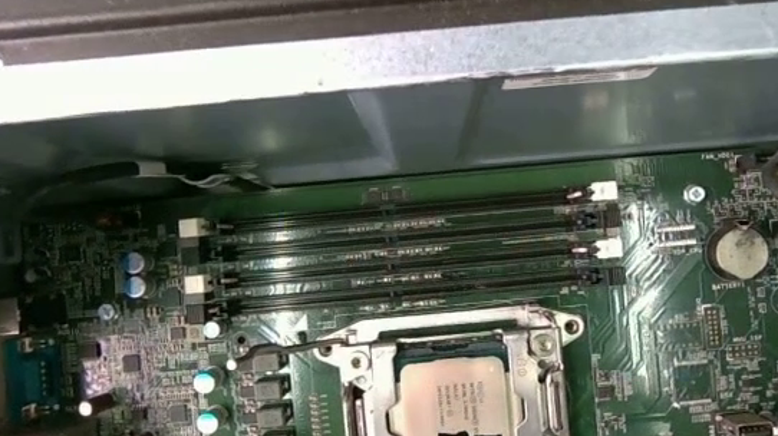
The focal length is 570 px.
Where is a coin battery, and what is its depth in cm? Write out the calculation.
Location: (739, 251)
Endpoints: (716, 229), (760, 273)
Size in pixels = sqrt((760 - 716)**2 + (273 - 229)**2) = 62 px
True size ~ 2.3 cm
Depth = focal length * true size / size in pixels = 570 * 2.3 / 62 = 21.1 cm
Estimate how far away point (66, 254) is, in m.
0.217
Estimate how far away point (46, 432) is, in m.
0.196
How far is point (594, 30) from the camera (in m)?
0.070
